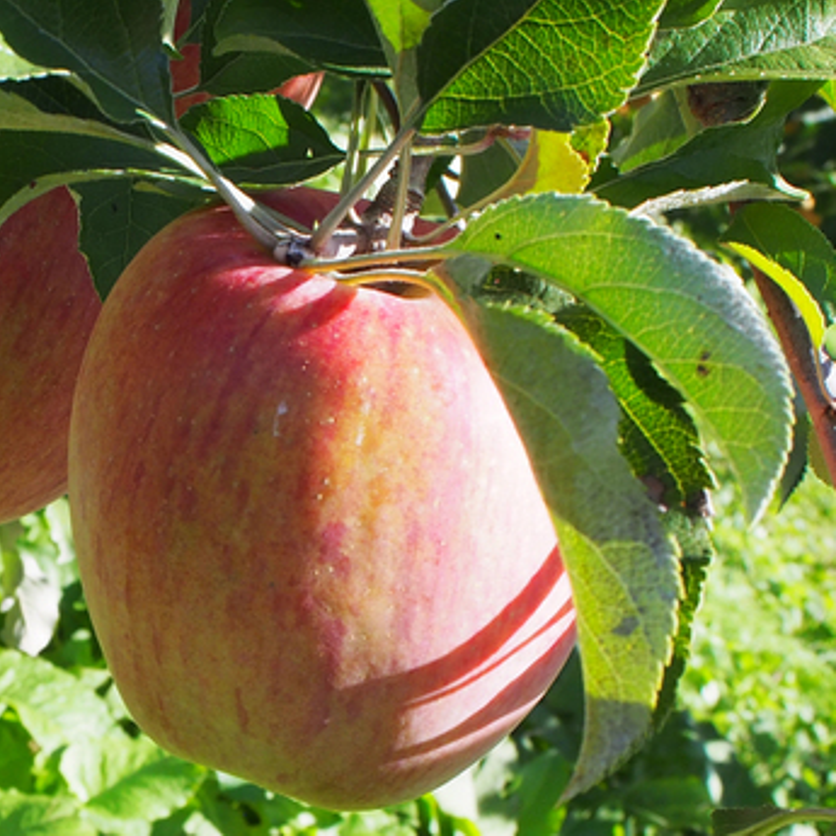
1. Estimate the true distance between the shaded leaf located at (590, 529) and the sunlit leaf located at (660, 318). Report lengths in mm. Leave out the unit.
29
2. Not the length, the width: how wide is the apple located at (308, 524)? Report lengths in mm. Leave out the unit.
69
